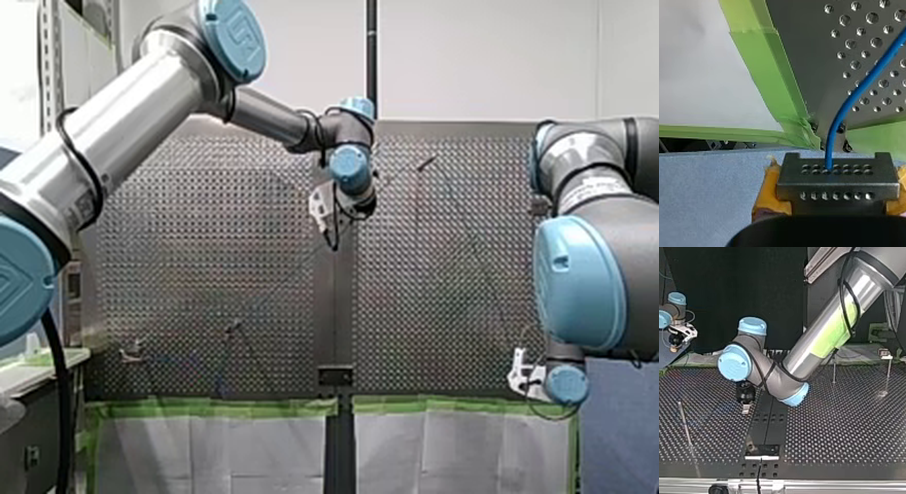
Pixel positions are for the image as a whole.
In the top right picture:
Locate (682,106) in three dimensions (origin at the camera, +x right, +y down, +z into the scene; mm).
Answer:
(-114, -19, 420)

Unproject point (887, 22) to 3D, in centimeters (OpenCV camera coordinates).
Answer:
(7.5, -7.3, 24.1)

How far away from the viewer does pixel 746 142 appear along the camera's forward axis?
44.1cm

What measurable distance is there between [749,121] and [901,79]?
185 millimetres

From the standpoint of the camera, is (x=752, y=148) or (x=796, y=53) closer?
(x=796, y=53)

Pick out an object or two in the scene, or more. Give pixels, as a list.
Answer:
- blue cable (856, 92)

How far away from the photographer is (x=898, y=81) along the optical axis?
0.28m

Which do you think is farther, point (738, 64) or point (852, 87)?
point (738, 64)

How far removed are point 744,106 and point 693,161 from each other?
123 mm

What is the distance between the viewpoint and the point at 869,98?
0.991ft

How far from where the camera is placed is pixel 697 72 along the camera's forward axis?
361 mm

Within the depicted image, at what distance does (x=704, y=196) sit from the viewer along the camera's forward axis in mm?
477

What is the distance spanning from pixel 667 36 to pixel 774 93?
0.11 m

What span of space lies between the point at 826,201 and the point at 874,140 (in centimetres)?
23.6

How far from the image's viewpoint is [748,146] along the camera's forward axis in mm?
442

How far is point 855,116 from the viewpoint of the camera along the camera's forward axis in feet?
1.07

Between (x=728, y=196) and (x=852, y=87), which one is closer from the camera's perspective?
(x=852, y=87)

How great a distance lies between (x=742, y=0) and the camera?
0.898ft
